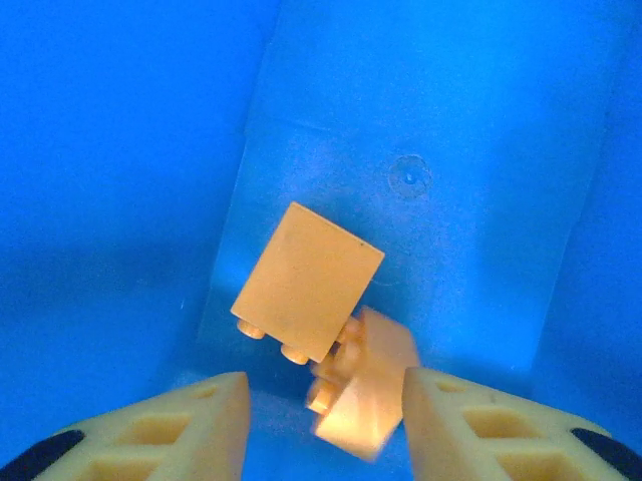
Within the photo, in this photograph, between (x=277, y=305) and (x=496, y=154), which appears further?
(x=496, y=154)

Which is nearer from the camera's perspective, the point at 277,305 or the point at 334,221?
the point at 277,305

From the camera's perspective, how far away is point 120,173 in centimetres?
7.9

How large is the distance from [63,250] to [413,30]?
0.134 m

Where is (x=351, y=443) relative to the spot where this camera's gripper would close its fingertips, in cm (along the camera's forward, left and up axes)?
(1.6, -0.7, -2.1)

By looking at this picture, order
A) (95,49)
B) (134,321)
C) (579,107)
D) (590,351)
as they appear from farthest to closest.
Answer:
(579,107) → (590,351) → (134,321) → (95,49)

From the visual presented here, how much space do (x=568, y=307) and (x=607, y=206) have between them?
0.118 ft

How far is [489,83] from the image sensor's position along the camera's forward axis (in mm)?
142

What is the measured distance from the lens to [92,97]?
2.59 inches

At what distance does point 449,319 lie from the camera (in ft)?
0.477

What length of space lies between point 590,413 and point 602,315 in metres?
0.029

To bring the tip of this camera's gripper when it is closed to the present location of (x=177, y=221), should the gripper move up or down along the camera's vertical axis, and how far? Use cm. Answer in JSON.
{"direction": "up", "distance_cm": 4.1}

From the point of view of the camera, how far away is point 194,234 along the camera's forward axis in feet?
0.400

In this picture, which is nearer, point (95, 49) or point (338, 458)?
point (95, 49)

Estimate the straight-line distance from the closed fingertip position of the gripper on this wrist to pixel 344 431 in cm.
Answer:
2.4

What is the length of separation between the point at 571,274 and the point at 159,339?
139 millimetres

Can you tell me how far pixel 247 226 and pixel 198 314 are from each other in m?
0.037

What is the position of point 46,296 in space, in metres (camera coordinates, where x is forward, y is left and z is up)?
(0.067, 0.047, -0.009)

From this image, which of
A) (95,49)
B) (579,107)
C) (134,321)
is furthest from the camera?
(579,107)

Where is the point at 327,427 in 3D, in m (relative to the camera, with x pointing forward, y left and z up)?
(0.109, -0.001, -0.052)

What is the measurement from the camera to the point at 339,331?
0.117 metres

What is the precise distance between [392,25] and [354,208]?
69mm

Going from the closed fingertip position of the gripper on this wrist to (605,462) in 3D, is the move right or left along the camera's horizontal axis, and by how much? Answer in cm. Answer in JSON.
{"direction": "right", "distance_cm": 3.9}

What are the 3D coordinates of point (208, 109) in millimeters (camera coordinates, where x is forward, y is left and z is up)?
(110, 32, 37)

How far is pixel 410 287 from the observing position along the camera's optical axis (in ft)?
0.477

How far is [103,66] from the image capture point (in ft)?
0.218

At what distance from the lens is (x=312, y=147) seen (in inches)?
5.71
